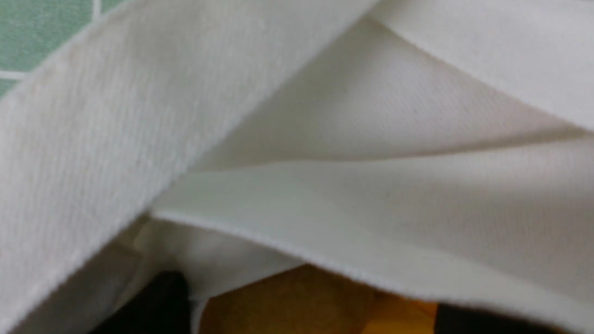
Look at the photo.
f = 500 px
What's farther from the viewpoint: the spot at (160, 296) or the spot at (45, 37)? The spot at (45, 37).
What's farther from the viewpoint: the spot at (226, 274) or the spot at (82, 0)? The spot at (82, 0).
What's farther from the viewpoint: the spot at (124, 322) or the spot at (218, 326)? The spot at (218, 326).
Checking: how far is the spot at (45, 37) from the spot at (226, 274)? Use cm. 11.8 cm.
